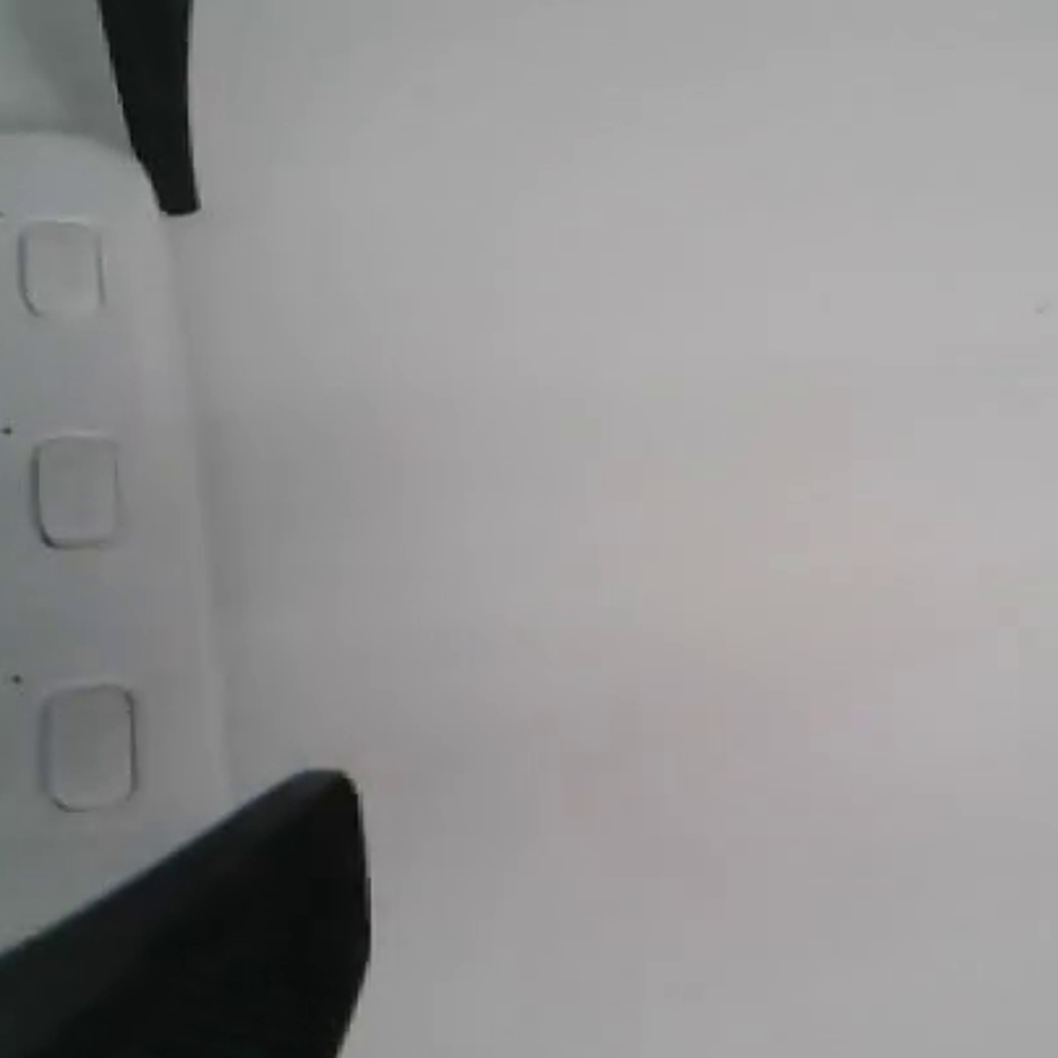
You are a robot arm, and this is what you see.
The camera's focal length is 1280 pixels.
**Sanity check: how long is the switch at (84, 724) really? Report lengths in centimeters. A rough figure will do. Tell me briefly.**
Lengthwise, the switch at (84, 724) comes in at around 2 cm.

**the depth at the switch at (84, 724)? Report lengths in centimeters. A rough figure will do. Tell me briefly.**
The switch at (84, 724) has a depth from the camera of 20 cm.

